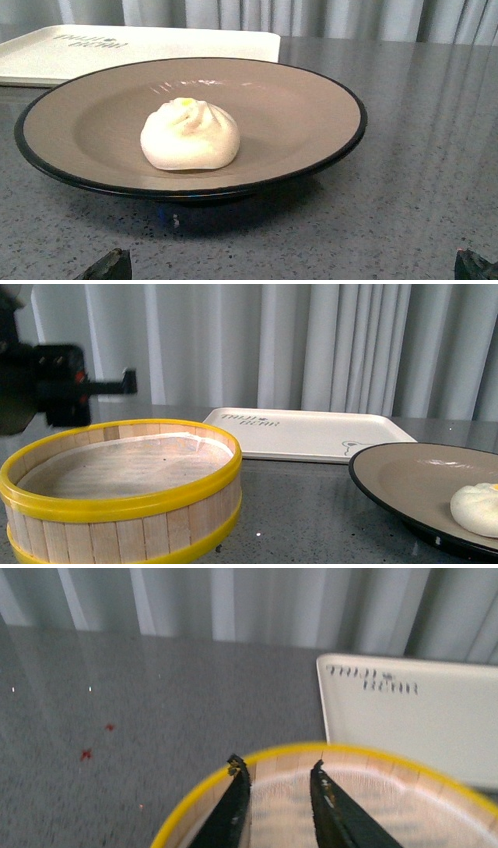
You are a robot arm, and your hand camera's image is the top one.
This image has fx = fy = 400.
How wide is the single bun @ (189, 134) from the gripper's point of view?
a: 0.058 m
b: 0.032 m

a

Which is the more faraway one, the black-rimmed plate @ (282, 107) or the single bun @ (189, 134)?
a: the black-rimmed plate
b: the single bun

a

